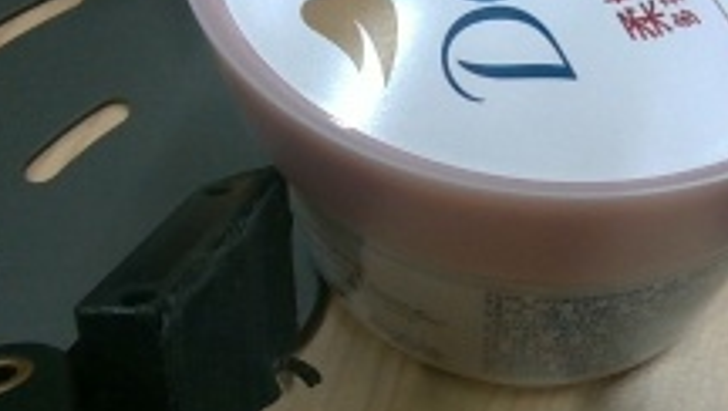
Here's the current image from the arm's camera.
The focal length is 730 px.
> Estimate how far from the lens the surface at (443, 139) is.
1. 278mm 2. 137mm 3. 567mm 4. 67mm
4.
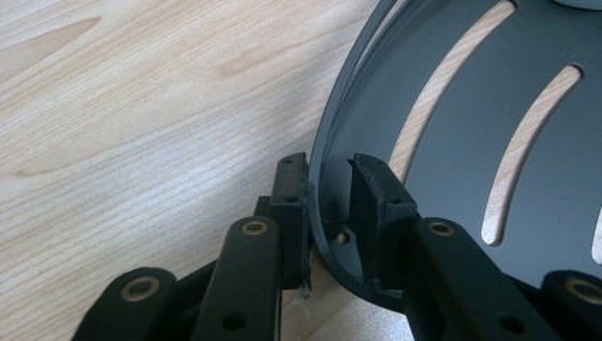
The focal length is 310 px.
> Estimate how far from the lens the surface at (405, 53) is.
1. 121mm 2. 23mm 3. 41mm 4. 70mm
1.
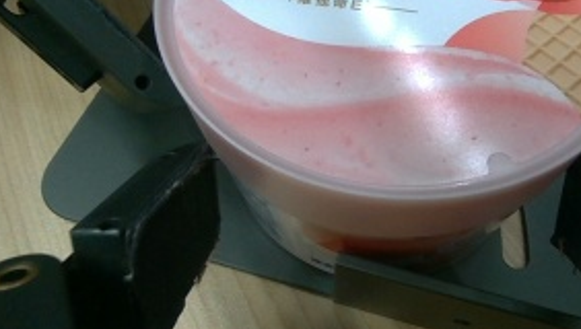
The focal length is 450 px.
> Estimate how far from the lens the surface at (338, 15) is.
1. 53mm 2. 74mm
2.
